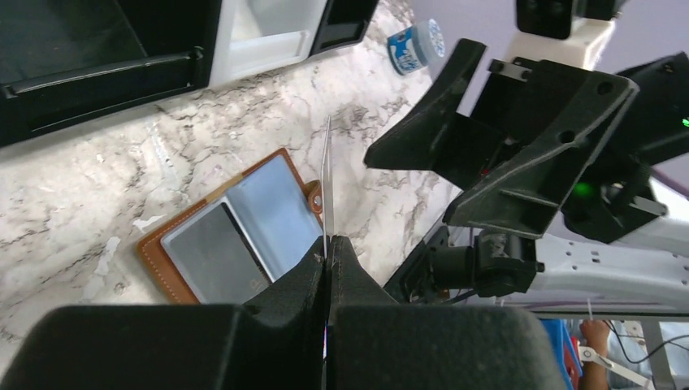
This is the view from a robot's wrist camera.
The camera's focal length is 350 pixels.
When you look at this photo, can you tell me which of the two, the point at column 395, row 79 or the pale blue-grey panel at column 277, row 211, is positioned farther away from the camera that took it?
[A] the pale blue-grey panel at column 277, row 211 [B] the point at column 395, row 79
B
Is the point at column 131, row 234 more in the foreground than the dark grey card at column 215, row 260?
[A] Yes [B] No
A
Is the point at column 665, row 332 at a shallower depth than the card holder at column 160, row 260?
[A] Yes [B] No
B
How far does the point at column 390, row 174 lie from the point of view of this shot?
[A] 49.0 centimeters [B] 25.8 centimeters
A
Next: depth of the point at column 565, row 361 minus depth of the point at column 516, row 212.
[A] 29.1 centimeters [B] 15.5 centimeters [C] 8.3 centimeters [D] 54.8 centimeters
D
